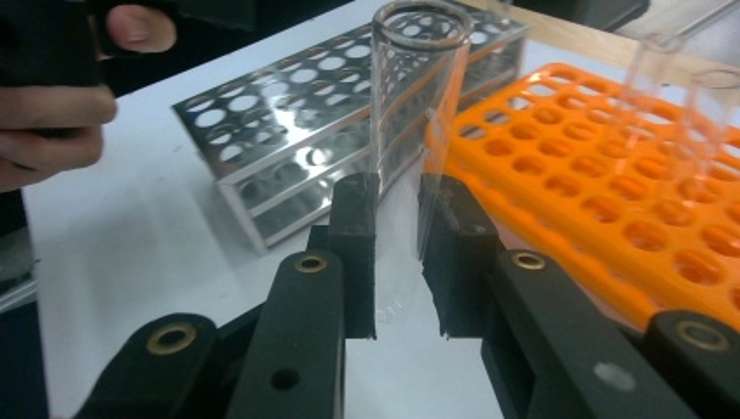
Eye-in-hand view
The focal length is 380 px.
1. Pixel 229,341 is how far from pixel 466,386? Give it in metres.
0.157 m
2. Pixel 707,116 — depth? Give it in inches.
5.8 in
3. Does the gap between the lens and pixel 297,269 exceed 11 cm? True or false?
False
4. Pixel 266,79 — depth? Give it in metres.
0.268 m
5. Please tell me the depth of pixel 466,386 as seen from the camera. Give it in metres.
0.188 m
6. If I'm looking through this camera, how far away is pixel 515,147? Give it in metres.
0.228 m
